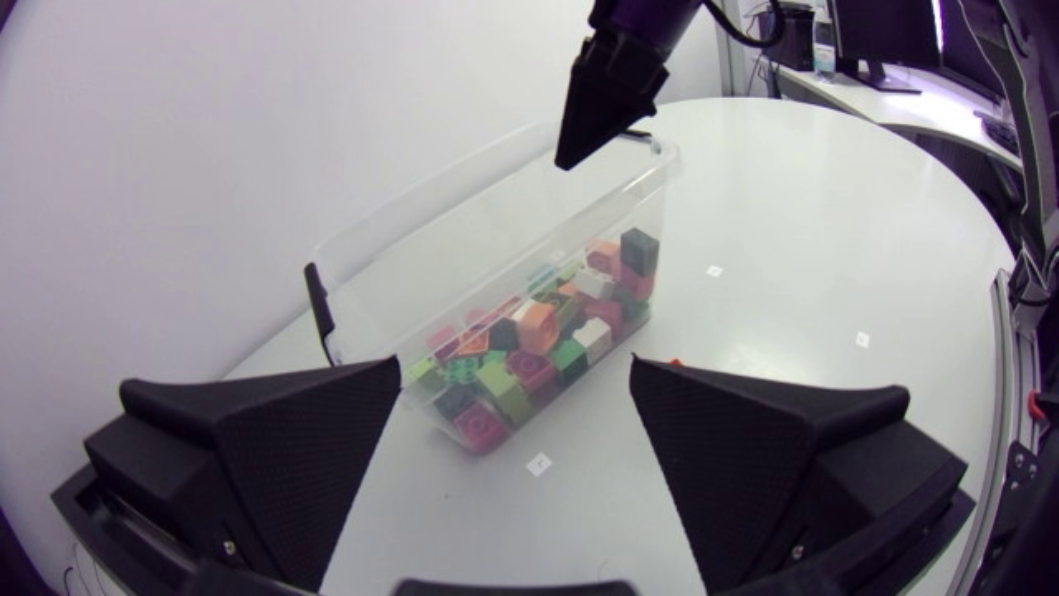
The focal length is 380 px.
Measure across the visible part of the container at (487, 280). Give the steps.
Real size ≈ 23.2 cm
Edges: (449, 168), (579, 378)
Size in the image = √((579 - 449)² + (378 - 168)²) = 247 px
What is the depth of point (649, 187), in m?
0.24
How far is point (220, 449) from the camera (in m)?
0.04
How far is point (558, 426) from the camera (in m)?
0.31
